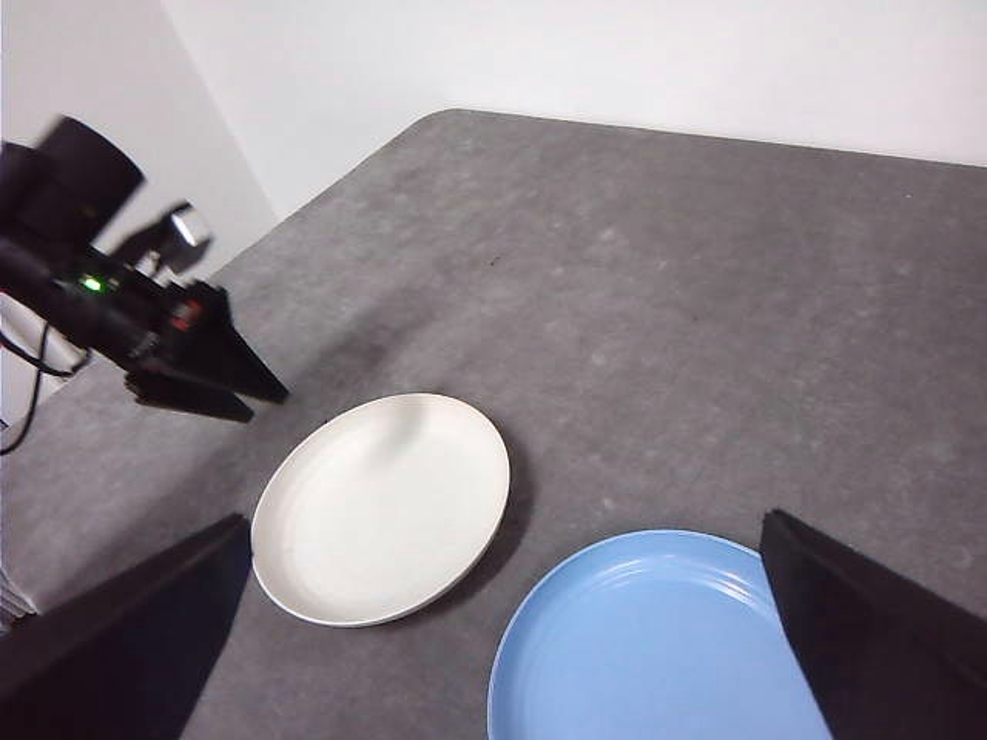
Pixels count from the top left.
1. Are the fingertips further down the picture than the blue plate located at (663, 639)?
No.
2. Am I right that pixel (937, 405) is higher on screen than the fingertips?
Yes.
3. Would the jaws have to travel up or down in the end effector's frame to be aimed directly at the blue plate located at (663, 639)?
Move down.
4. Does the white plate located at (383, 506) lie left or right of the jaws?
Should be left.
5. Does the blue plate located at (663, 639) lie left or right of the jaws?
Should be right.
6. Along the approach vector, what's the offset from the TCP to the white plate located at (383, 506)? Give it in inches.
Roughly 13.7 inches ahead of the tips.
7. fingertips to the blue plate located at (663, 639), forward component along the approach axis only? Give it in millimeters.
222 millimeters from the fingertips.
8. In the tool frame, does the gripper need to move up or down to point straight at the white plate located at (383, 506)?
Move the gripper down.
